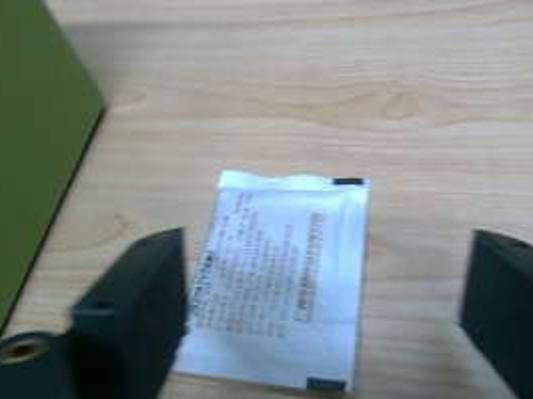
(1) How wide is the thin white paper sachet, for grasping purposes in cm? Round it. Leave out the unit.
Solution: 5
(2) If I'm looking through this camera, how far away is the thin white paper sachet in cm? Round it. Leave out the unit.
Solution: 12
